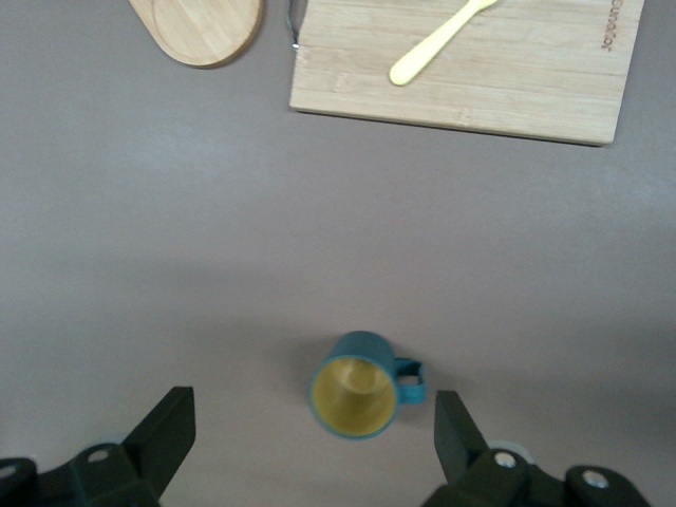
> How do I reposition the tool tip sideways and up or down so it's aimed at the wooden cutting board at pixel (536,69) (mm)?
Just 202 millimetres right and 227 millimetres up.
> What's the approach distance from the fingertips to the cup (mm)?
About 269 millimetres.
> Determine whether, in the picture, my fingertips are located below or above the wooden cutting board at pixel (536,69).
In the picture, the fingertips are below the wooden cutting board at pixel (536,69).
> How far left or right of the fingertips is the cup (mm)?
27 millimetres right.
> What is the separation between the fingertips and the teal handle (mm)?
approx 235 millimetres
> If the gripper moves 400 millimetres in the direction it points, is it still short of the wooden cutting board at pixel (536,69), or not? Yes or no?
no
